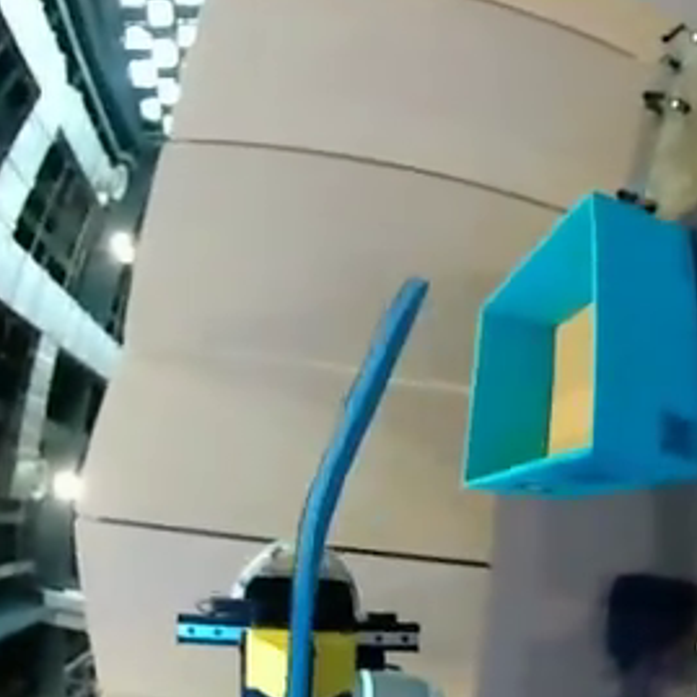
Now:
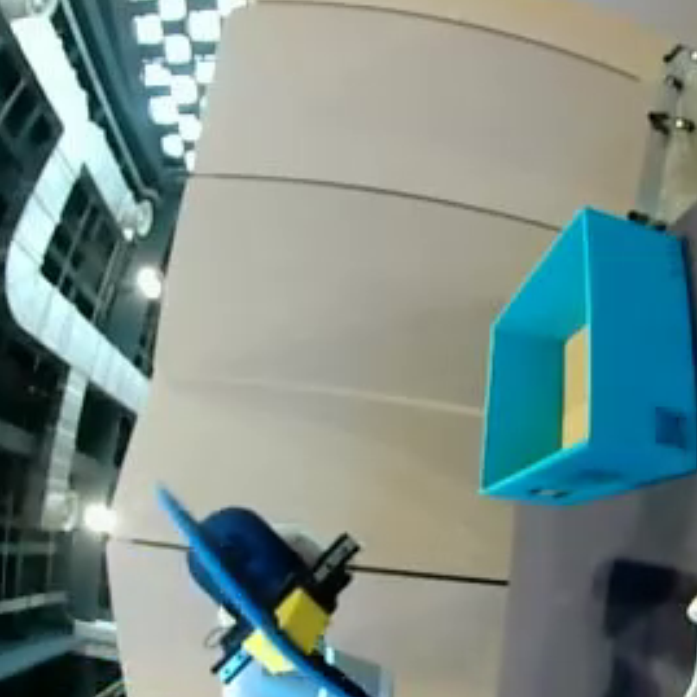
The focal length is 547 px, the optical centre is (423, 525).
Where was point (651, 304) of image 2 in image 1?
[663, 302]
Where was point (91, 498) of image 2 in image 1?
[61, 466]
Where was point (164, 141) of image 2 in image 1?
[142, 104]
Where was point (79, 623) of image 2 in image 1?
[48, 592]
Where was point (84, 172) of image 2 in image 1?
[59, 135]
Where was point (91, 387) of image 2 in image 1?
[63, 353]
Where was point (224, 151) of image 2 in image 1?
[204, 117]
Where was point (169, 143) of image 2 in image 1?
[147, 107]
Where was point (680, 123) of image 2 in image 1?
[675, 103]
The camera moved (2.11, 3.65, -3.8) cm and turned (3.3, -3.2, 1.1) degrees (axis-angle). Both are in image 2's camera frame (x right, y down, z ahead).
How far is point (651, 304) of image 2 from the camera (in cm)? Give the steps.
Match in image 1: (663, 302)
Lens distortion: too large to triangulate
Estimated depth ~ 53.7 cm
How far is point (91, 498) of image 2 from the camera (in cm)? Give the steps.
Match in image 1: (61, 466)
Lens distortion: too large to triangulate
Estimated depth ~ 545.6 cm
